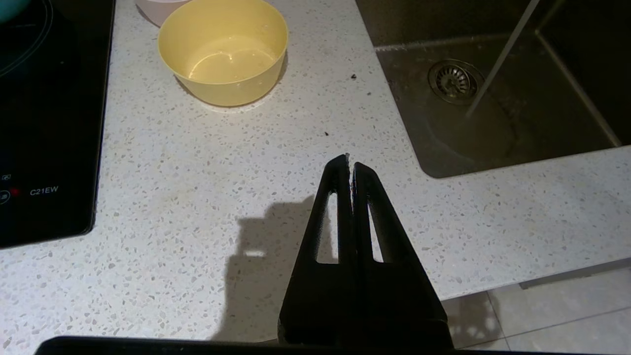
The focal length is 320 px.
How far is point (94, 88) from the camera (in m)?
0.308
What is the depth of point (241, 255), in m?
0.254
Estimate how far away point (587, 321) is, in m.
1.081
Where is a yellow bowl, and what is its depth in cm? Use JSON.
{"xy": [222, 38], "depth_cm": 33.9}
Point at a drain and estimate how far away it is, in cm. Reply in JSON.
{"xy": [454, 77], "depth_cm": 64.6}
